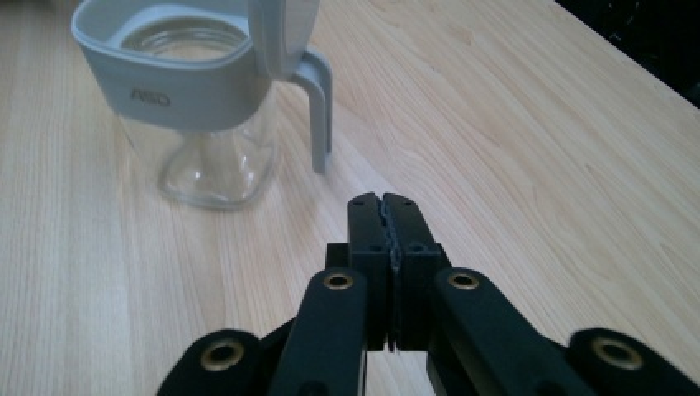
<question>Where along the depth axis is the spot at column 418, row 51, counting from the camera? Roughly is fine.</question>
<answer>351 millimetres</answer>
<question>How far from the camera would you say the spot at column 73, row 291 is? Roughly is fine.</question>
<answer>185 millimetres</answer>
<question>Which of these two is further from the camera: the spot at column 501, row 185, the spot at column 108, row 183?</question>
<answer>the spot at column 501, row 185</answer>
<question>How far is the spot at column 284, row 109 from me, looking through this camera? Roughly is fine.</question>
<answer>281 millimetres</answer>
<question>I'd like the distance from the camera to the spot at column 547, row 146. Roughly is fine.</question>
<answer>296 millimetres</answer>
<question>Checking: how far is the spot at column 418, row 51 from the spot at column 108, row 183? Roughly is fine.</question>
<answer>287 millimetres</answer>
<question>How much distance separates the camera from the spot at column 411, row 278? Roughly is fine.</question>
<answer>79 millimetres</answer>
